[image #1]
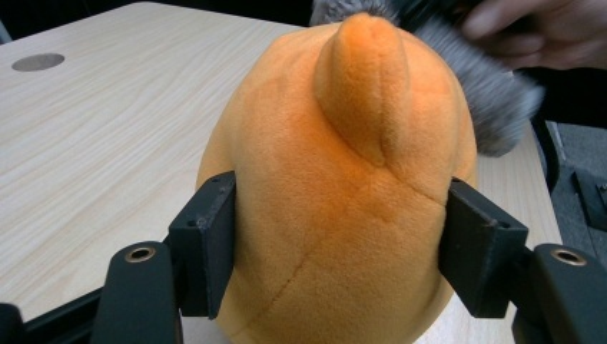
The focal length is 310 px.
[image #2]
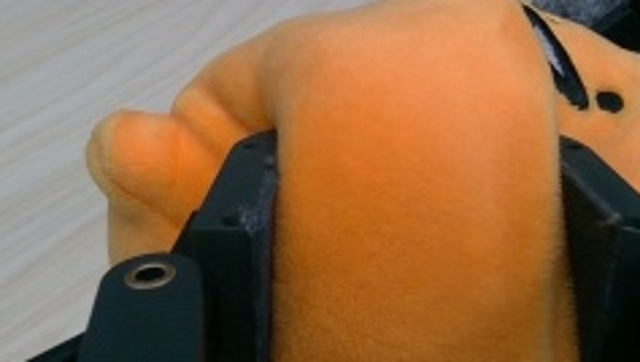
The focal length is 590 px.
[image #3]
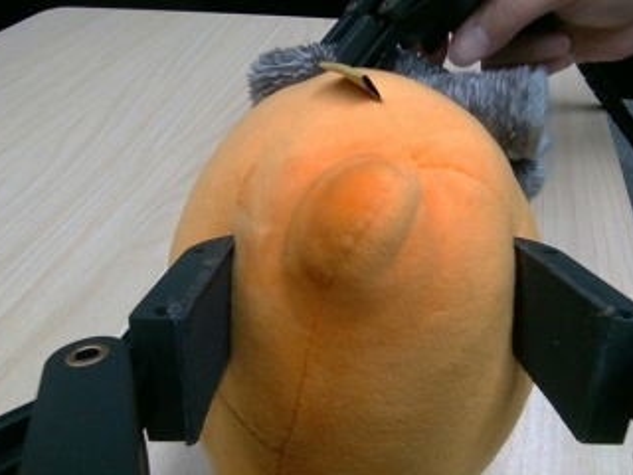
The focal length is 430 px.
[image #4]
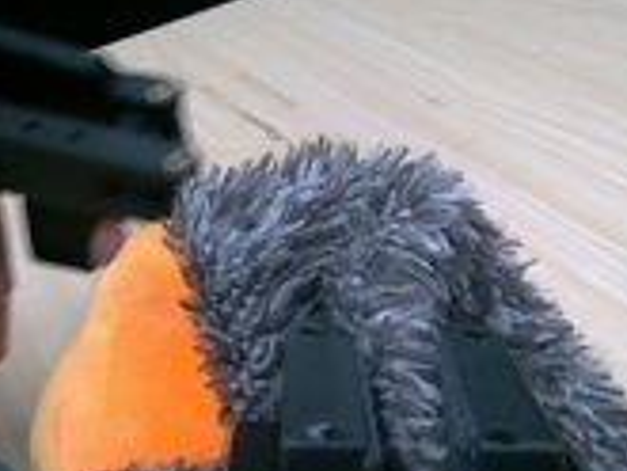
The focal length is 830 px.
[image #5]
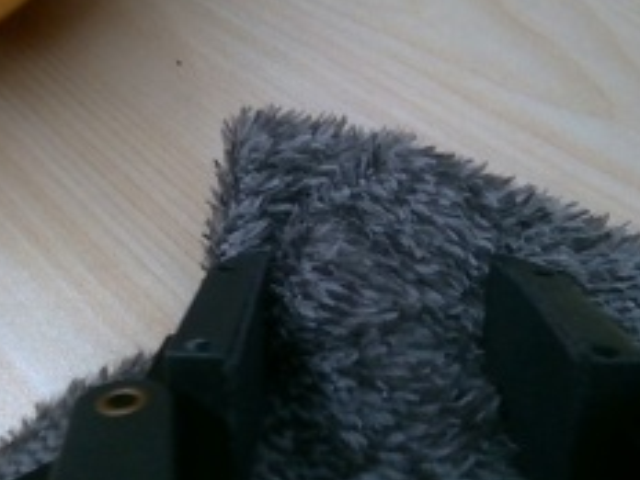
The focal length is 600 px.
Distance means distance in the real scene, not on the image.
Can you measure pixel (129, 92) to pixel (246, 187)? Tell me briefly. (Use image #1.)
The distance separating pixel (129, 92) and pixel (246, 187) is roughly 11 inches.

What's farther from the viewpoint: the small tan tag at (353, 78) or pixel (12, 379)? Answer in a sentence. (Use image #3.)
Depth comparison of the small tan tag at (353, 78) and pixel (12, 379): the farther is pixel (12, 379).

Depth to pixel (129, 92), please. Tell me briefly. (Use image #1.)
Pixel (129, 92) sits 12 inches from the camera.

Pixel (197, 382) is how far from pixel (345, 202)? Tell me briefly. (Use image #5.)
The Euclidean distance from pixel (345, 202) to pixel (197, 382) measures 2 inches.

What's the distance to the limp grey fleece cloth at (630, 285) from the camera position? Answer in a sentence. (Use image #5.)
Relative to the camera, the limp grey fleece cloth at (630, 285) sits at a depth of 4 inches.

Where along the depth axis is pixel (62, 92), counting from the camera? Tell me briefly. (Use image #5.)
The camera's distance to pixel (62, 92) comes out to 6 inches.

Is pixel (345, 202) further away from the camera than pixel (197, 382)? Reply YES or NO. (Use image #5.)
YES.

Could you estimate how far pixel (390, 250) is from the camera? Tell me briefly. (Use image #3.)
The distance between the lens and pixel (390, 250) is 3 inches.

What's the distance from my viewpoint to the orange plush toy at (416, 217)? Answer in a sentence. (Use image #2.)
The image puts the orange plush toy at (416, 217) at a depth of 3 inches.

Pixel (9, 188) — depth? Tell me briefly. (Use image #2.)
The distance from the camera to pixel (9, 188) is 10 inches.

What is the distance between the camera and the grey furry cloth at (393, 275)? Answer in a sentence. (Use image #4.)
The grey furry cloth at (393, 275) has a depth from the camera of 4 inches.

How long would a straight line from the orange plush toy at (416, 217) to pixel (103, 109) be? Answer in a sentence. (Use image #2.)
In the real scene, the orange plush toy at (416, 217) and pixel (103, 109) are separated by 9 inches, point to point.

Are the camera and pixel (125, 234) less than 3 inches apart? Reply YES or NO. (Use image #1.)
NO.

